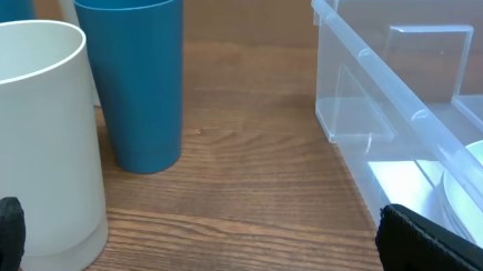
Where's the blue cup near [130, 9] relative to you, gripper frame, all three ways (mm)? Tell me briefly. Roughly 52 mm left, 11 mm up and 183 mm forward.
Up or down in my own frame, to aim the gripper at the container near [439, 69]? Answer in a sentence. To aim directly at the container near [439, 69], the end effector must shift, in its own frame, down.
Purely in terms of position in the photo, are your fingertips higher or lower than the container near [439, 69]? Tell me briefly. In the photo, the fingertips appear lower than the container near [439, 69].
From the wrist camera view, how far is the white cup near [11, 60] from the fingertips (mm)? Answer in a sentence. The gap is 203 mm.
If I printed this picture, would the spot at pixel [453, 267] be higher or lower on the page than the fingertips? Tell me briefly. In the picture, the spot at pixel [453, 267] appears lower than the fingertips.
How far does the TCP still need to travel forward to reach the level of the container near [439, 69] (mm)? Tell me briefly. Looks like 311 mm.
